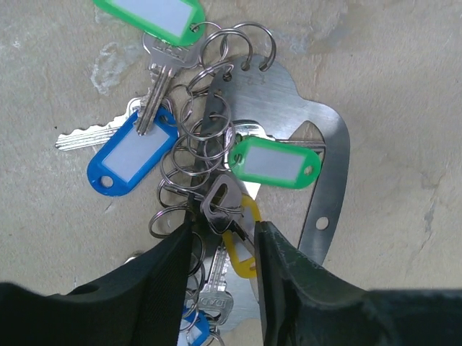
Moving rightward in the image from the blue tag located at (x=131, y=153), is the gripper heading toward or away from the green tag located at (x=269, y=162)?
A: away from B: toward
B
Assuming the lens faces south, is the green tag located at (x=269, y=162) east or west of the blue tag located at (x=131, y=153)?
A: east B: west
B
